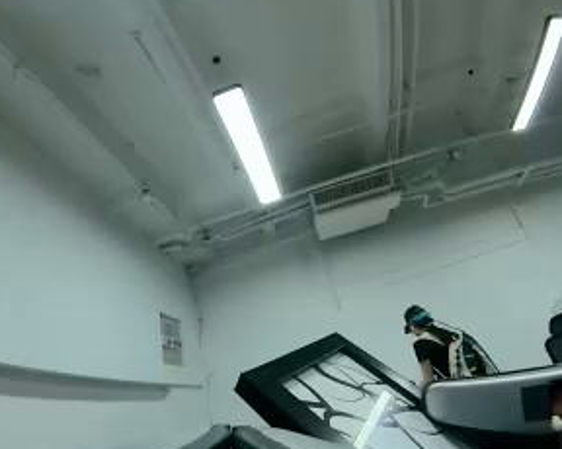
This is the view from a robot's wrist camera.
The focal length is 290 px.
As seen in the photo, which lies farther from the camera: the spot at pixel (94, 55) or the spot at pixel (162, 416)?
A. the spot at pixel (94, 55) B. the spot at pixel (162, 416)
B
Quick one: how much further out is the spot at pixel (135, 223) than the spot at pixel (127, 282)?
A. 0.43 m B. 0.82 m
A
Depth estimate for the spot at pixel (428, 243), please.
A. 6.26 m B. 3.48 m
B
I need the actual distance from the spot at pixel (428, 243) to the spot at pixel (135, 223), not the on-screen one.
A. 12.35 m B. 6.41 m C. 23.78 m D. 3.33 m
D
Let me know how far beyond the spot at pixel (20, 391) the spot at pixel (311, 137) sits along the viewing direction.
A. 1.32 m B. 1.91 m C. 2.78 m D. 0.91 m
B
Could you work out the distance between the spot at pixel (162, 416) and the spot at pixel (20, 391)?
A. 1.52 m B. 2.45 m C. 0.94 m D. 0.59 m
A
